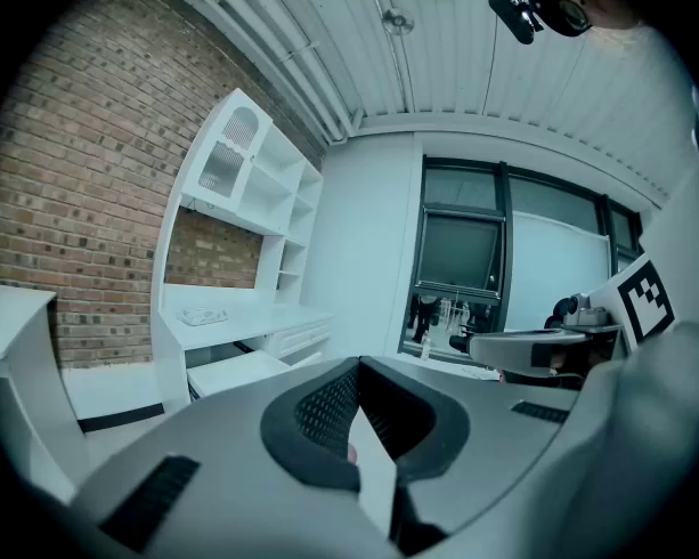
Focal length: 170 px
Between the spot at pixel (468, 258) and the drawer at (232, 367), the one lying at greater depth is the spot at pixel (468, 258).
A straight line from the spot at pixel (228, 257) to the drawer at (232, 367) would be 0.8 m long.
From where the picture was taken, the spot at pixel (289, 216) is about 1.2 m away.
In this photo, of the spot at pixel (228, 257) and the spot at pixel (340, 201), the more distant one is the spot at pixel (340, 201).
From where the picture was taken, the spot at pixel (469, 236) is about 1.5 m away.
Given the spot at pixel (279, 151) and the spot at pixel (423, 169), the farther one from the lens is the spot at pixel (423, 169).
